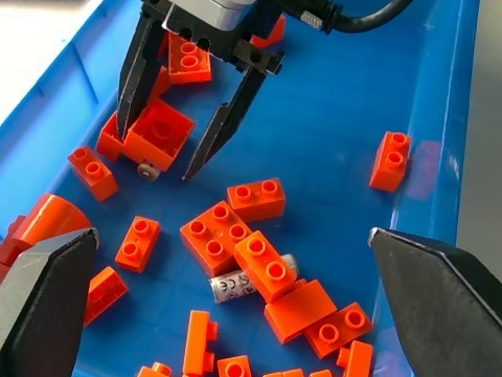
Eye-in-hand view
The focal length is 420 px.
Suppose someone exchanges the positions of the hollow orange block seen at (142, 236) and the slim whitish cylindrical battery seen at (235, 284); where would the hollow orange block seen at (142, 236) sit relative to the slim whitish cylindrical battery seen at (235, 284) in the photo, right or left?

Right.

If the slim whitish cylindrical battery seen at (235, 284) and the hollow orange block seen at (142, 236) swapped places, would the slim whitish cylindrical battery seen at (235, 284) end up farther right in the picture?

No.

